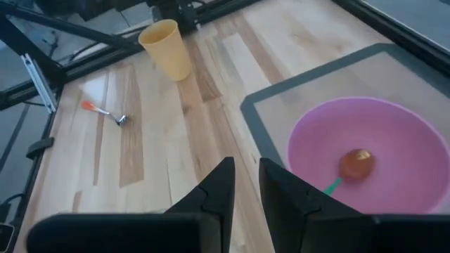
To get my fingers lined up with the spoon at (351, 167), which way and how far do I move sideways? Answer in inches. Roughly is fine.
right 6 inches

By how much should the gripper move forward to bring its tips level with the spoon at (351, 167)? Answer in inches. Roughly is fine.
about 6 inches

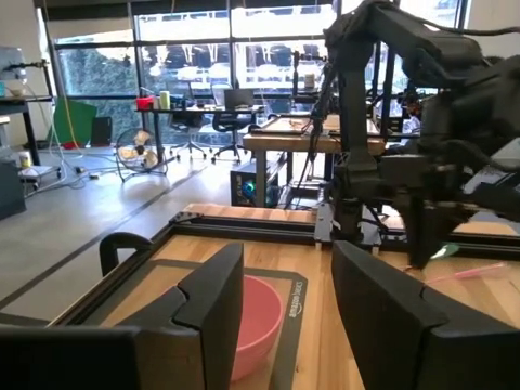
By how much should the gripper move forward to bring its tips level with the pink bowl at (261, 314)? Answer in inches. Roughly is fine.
about 10 inches

